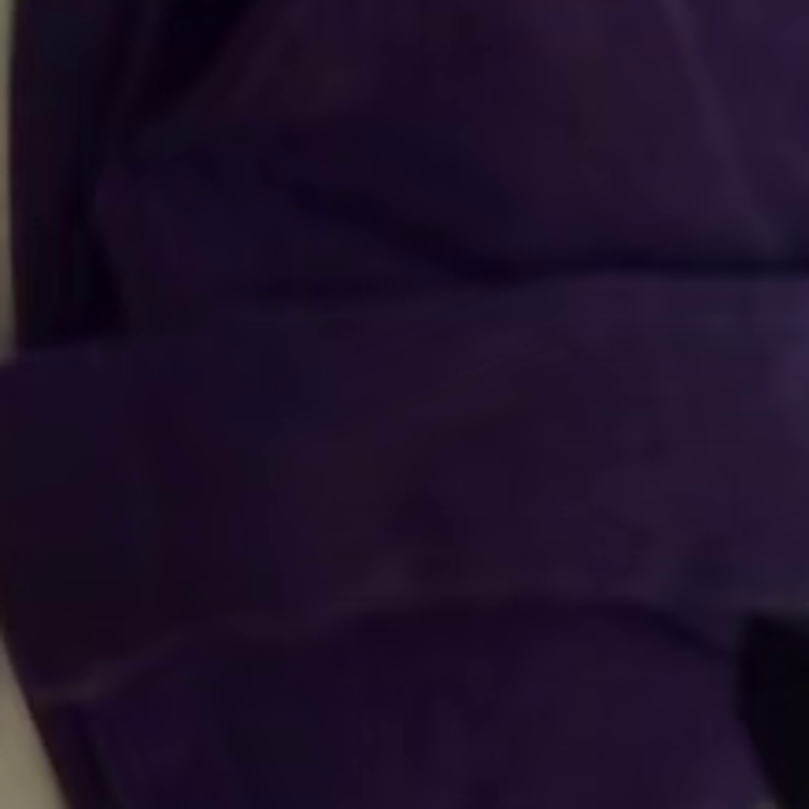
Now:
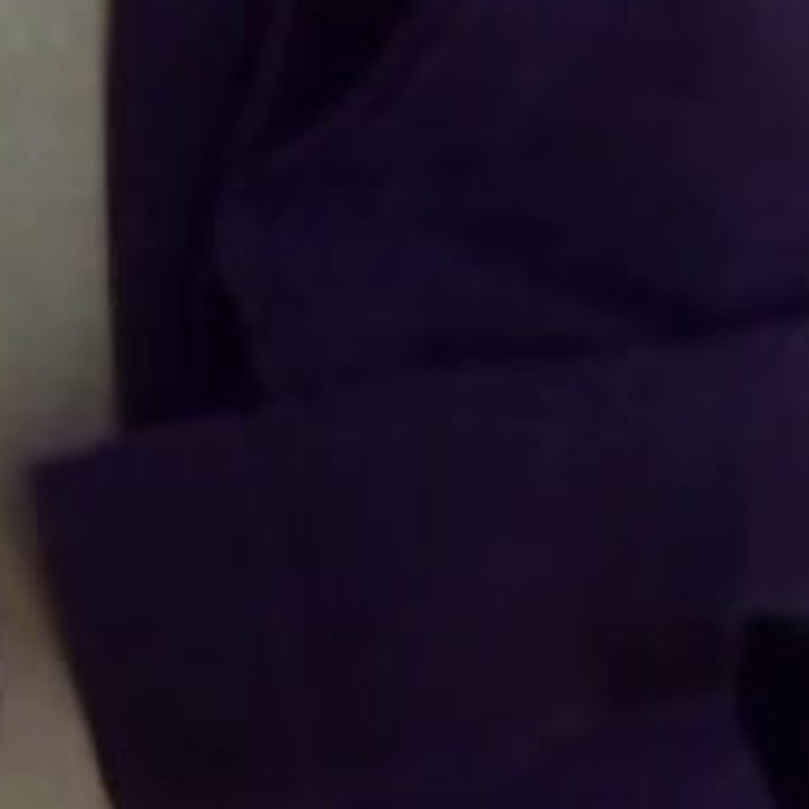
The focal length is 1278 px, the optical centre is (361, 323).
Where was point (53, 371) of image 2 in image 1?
out of view
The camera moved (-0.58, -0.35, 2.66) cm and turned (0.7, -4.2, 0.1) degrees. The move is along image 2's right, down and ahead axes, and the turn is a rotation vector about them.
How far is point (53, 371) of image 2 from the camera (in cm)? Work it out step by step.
Match in image 1: out of view, so can't triangulate
Depth by eye ≈ 11.9 cm
